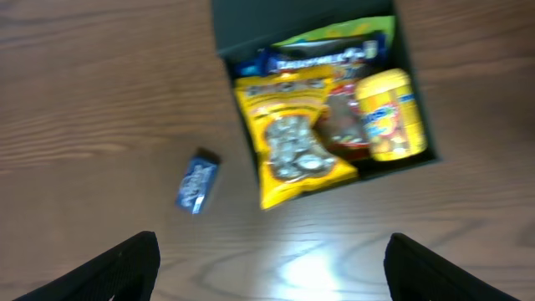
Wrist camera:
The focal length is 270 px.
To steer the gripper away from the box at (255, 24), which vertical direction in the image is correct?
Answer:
down
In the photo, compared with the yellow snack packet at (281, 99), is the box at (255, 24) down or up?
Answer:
up
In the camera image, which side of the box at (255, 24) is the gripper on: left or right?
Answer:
right
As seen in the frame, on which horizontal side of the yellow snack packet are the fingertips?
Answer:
left
